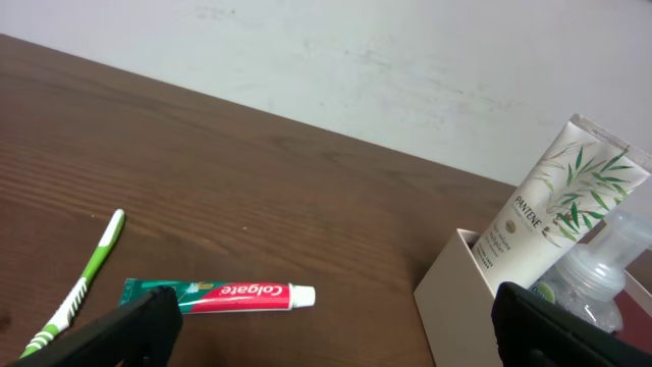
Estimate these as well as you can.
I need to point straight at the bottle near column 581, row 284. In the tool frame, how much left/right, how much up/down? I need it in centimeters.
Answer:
18.3 centimeters to the right, 9.7 centimeters down
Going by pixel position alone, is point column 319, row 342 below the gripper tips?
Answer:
Yes
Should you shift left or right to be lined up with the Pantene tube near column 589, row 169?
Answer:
Right
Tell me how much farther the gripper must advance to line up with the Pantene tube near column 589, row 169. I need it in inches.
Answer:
4.7 inches
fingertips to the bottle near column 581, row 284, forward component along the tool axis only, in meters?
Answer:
0.111 meters
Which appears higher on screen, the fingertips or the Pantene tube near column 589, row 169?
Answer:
The Pantene tube near column 589, row 169
